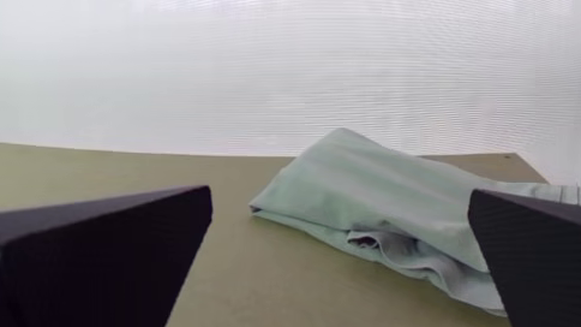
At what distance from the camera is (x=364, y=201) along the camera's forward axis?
35.2 centimetres

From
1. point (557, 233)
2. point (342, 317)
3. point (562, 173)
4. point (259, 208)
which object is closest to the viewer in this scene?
point (557, 233)

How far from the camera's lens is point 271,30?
55.5 cm

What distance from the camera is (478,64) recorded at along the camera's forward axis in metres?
0.54

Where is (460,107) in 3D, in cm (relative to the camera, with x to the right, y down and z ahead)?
(25.0, -7.8, 56.9)

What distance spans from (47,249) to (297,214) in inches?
13.78

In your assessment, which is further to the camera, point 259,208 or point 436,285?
point 259,208

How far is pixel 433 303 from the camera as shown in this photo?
0.921 feet

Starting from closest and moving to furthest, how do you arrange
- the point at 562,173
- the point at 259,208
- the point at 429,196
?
the point at 429,196 < the point at 259,208 < the point at 562,173

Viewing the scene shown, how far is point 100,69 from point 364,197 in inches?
18.66

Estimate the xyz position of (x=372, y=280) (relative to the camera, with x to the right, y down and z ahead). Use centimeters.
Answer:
(6.3, 9.5, 31.5)

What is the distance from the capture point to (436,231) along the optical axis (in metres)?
0.30

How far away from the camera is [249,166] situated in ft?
1.80

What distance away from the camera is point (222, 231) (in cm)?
39.7

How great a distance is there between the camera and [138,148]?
0.63m

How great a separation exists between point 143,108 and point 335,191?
37.5 centimetres

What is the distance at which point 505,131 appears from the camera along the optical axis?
57.5cm

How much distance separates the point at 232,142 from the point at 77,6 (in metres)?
0.34

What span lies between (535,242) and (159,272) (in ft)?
0.26

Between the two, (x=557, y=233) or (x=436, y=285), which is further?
(x=436, y=285)

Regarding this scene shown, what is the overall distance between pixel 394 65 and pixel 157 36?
35.0 cm

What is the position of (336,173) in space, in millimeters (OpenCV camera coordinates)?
(44, 10, 398)

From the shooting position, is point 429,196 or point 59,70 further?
point 59,70
